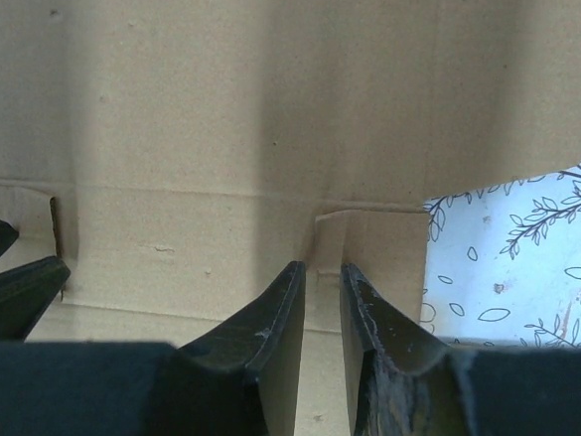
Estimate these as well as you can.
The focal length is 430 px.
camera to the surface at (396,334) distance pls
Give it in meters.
about 0.08 meters
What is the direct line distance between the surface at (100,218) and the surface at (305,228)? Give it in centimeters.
about 8 centimeters
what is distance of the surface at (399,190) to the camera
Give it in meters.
about 0.14 meters
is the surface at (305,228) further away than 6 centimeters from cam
yes
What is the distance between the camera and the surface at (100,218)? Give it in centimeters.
about 16 centimeters
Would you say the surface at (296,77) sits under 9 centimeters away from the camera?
no
